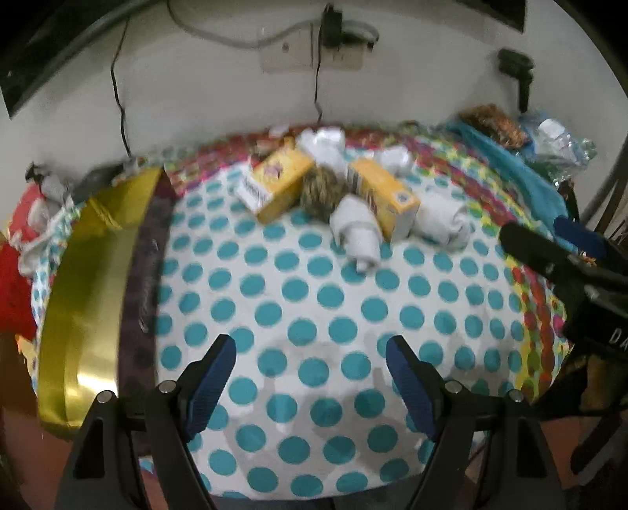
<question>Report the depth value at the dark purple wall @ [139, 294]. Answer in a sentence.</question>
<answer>I'd estimate 179 mm.</answer>
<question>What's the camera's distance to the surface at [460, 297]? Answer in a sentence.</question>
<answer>I'd say 209 mm.</answer>
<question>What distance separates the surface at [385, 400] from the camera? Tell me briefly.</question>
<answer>Around 166 mm.</answer>
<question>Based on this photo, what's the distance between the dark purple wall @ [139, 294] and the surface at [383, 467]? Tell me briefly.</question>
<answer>Close to 255 mm.</answer>
